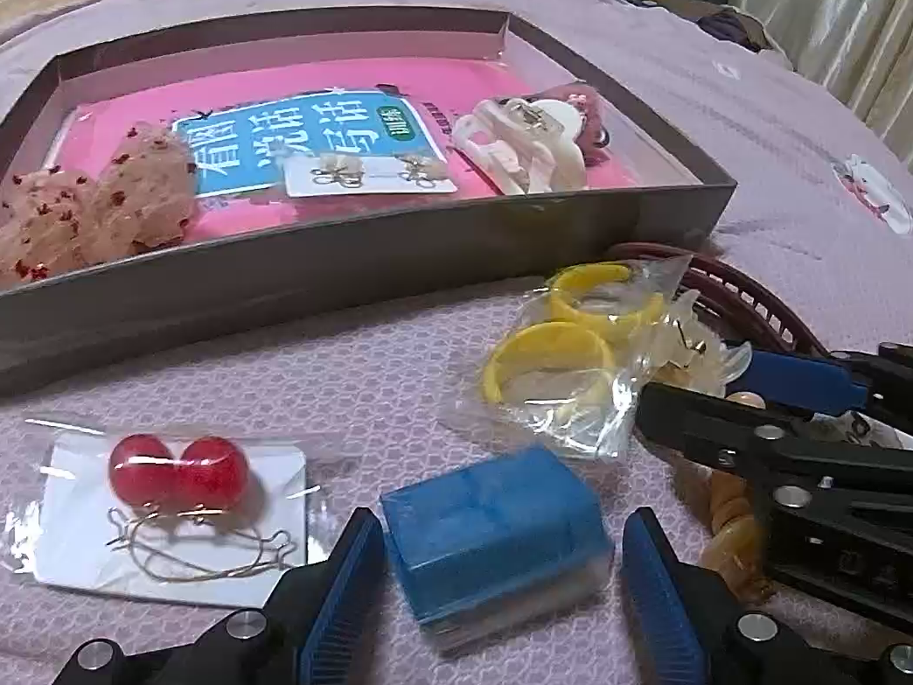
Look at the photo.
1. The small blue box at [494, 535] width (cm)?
4.5 centimetres
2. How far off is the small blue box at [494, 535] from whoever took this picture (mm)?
103 millimetres
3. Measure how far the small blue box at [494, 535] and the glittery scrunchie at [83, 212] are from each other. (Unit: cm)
15.2 centimetres
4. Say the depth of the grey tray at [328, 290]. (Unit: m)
0.149 metres
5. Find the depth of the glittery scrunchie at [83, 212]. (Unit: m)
0.121 metres
